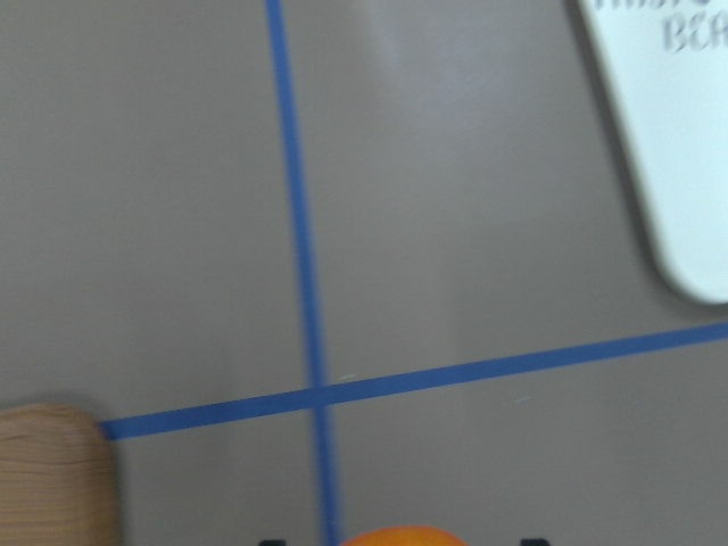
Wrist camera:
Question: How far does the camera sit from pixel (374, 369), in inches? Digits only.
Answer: 11.2

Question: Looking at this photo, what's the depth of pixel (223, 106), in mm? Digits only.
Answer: 315

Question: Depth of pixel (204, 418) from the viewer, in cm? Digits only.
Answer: 26.5

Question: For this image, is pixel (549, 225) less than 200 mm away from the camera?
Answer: No

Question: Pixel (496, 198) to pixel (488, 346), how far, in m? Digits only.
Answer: 0.091

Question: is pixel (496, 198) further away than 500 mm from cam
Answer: No

